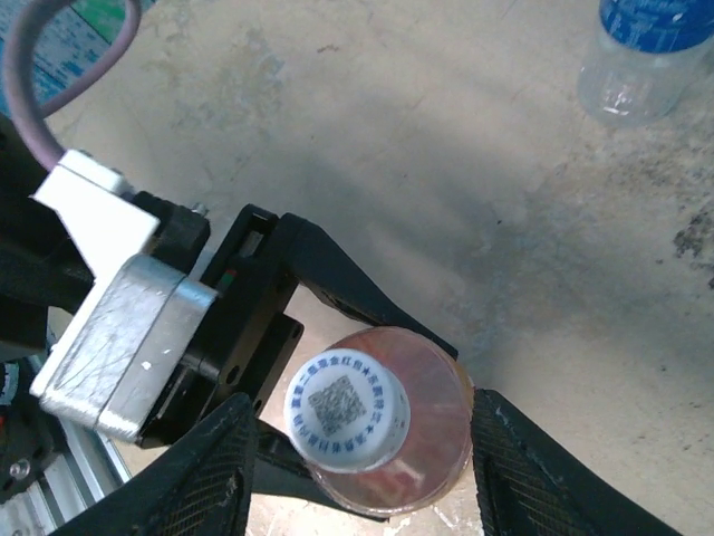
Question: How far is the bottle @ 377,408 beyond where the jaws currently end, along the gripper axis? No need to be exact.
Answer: 1 cm

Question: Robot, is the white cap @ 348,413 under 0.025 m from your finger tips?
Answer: yes

